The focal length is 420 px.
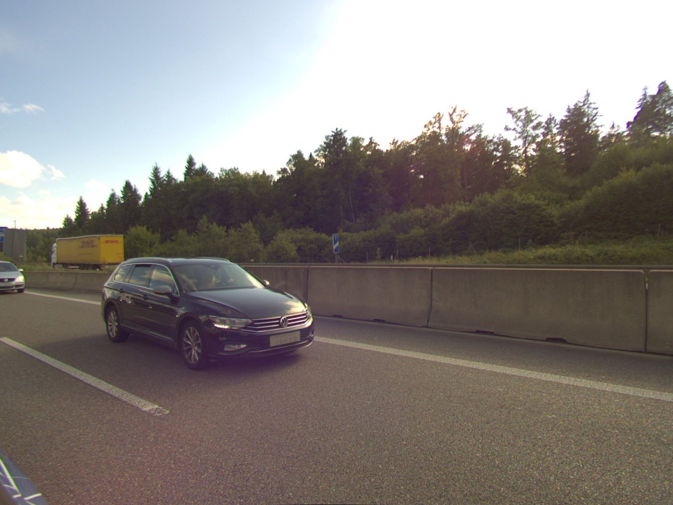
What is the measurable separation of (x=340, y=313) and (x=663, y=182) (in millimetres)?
29573

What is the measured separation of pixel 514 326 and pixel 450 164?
7313 cm

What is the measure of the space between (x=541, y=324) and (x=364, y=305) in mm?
3740

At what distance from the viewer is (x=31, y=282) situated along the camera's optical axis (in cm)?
2379

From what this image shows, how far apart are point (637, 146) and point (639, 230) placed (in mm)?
30534

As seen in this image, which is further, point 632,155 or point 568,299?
point 632,155

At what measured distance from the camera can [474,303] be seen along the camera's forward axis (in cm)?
790

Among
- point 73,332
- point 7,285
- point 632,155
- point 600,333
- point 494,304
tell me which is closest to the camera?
point 600,333

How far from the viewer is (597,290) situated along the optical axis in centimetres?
665

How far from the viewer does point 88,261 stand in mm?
47474

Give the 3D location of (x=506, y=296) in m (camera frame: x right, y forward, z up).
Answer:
(3.03, 7.53, -0.76)

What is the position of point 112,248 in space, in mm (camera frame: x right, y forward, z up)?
(-23957, 44624, 419)

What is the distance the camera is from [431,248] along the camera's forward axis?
4210 centimetres

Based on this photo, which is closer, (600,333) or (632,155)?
(600,333)

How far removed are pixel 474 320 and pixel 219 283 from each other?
4.64 meters

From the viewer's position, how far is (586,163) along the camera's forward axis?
54.3 m

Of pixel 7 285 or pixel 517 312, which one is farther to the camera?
pixel 7 285

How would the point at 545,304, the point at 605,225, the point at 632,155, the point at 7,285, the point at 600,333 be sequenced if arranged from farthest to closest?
the point at 632,155 → the point at 605,225 → the point at 7,285 → the point at 545,304 → the point at 600,333

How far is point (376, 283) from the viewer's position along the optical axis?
30.7 ft

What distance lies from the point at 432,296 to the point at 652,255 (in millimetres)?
21510

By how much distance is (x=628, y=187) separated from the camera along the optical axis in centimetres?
3088

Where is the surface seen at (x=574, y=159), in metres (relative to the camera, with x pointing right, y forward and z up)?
(30.39, 53.81, 11.56)

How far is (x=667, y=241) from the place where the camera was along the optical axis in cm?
2697
